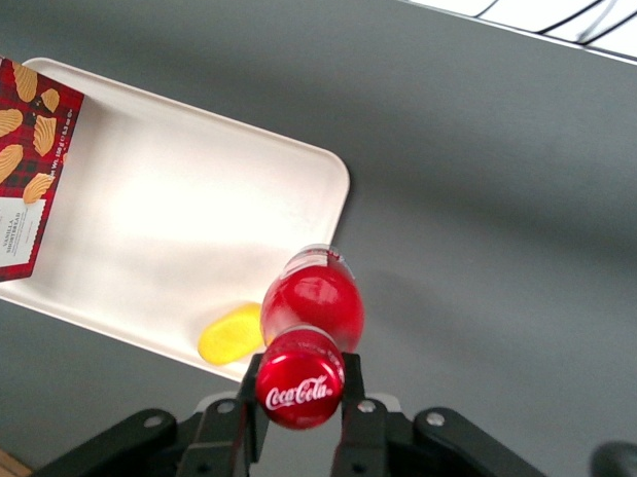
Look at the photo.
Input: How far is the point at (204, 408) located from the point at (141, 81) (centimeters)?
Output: 42.0 centimeters
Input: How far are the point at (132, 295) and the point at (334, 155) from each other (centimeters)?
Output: 27.3 centimeters
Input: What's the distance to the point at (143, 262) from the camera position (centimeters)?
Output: 44.3 centimeters
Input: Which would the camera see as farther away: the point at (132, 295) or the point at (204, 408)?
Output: the point at (132, 295)
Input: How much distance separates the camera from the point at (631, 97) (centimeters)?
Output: 40.5 centimeters
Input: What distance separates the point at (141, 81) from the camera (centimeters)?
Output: 43.1 centimeters
